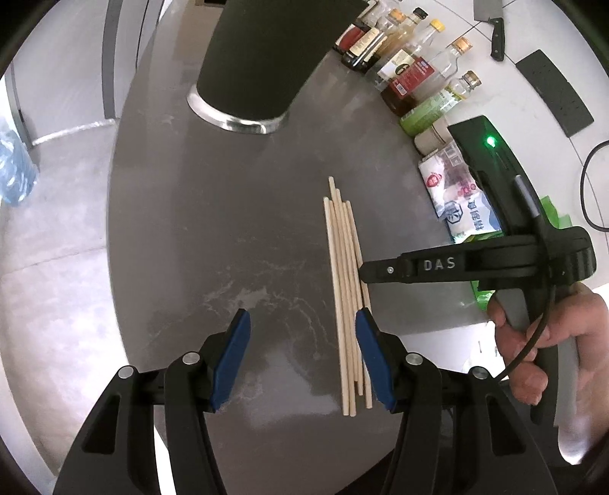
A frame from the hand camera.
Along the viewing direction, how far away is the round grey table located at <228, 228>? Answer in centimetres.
About 16.6 cm.
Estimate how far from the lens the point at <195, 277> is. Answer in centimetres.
The point at <195, 277> sits about 14.4 cm away.
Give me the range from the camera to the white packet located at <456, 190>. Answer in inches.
Depth: 12.6 in.
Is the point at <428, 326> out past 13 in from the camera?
No
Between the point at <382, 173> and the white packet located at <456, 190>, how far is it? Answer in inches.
Roughly 5.7 in.
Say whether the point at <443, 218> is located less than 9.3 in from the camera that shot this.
No
